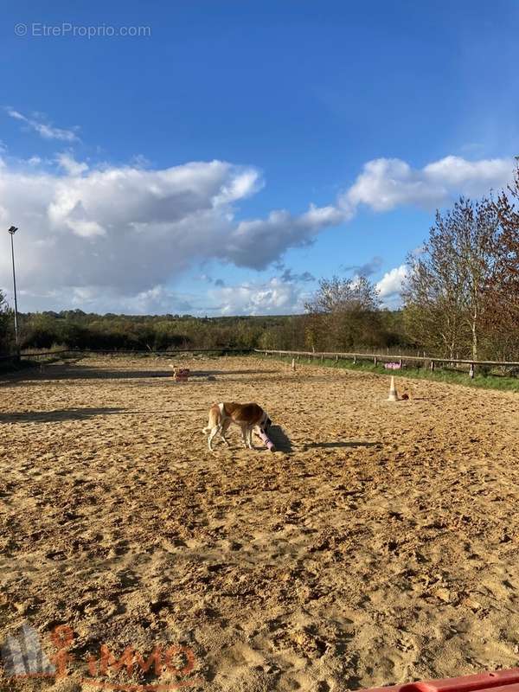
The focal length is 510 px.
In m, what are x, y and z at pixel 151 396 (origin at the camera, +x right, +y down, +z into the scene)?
(-3.76, 1.77, 17.92)

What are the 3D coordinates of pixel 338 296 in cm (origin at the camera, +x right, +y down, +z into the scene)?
(646, -406, 4194)

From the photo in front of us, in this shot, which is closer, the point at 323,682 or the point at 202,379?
the point at 323,682

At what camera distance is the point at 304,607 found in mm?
3803

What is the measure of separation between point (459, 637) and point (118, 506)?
412 cm

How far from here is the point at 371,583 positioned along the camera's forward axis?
4.19 meters

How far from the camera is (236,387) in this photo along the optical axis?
20.9 meters

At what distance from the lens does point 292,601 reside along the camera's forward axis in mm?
3895

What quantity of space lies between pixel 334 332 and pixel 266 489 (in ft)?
114

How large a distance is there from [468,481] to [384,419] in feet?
18.1

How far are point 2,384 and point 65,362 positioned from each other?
60.5 feet

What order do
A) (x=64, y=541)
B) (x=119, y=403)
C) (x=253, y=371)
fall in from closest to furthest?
(x=64, y=541)
(x=119, y=403)
(x=253, y=371)

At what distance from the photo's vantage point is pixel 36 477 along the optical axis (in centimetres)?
758

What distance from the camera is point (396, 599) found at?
395 centimetres

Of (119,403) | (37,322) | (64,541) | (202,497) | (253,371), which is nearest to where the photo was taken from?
(64,541)

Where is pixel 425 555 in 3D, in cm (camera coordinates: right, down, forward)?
(153, 193, 473)

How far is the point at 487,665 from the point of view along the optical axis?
3.10 metres

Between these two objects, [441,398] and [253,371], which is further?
[253,371]

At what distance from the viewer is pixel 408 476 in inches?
296

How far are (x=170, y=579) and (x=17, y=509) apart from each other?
2.77 m

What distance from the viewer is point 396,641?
3381mm

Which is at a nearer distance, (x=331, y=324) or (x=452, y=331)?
(x=452, y=331)

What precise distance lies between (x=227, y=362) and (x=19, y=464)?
32.9m
